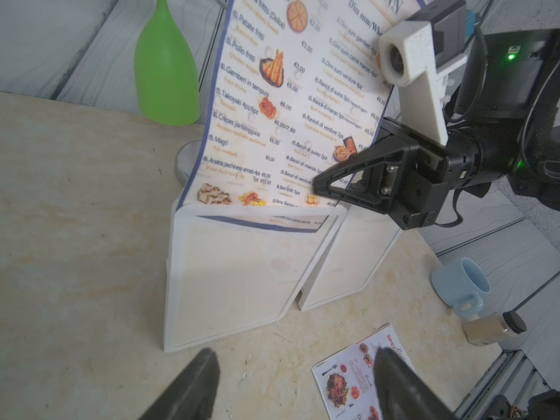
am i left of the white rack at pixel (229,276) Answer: no
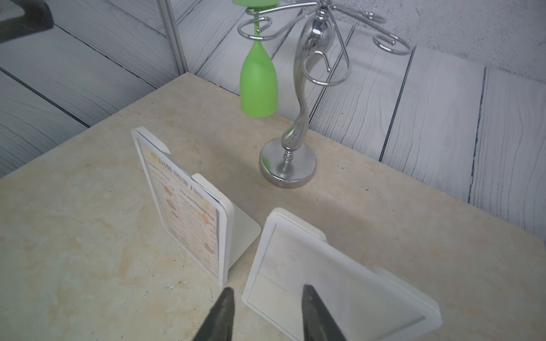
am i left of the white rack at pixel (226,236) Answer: no
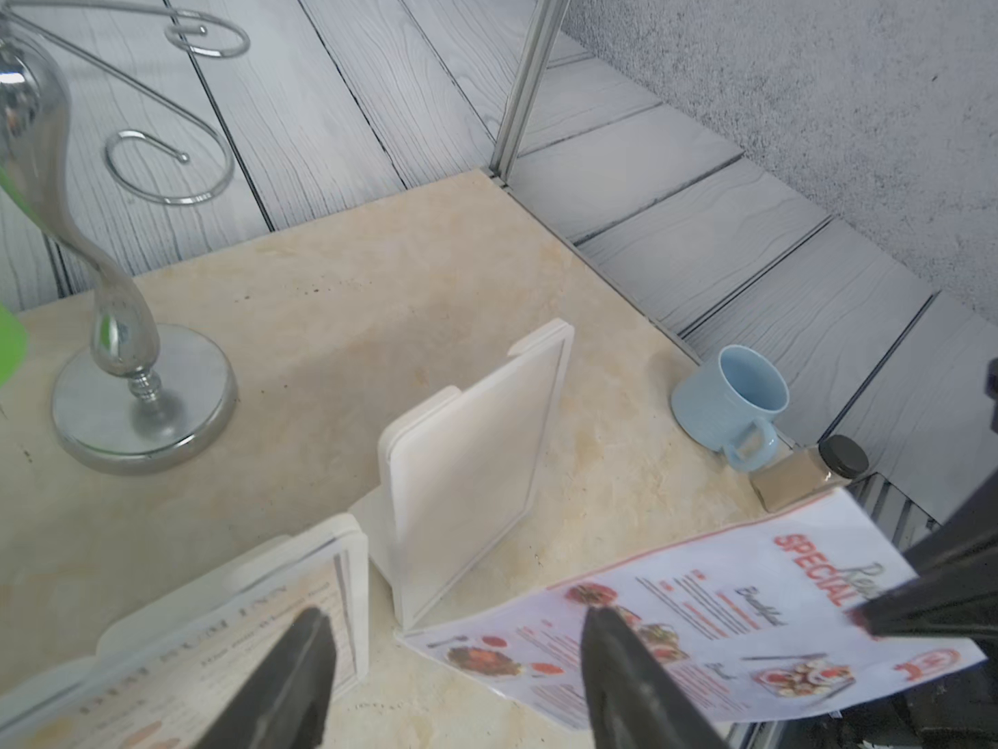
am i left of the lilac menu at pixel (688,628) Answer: yes
